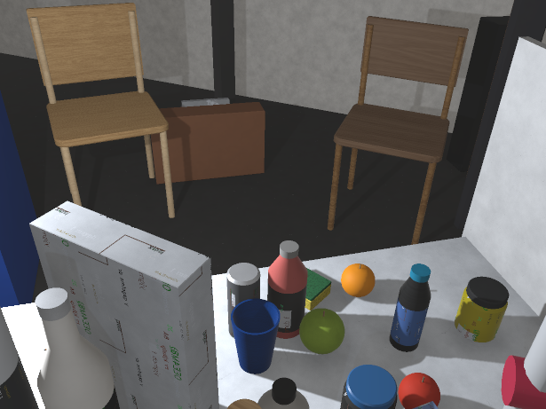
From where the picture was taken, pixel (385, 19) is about 85 in away.
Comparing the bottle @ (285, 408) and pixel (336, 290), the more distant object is pixel (336, 290).
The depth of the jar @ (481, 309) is 33 in.
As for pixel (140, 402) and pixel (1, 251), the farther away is pixel (1, 251).
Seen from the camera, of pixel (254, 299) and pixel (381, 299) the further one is pixel (381, 299).
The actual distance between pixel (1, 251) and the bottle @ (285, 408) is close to 52 in.
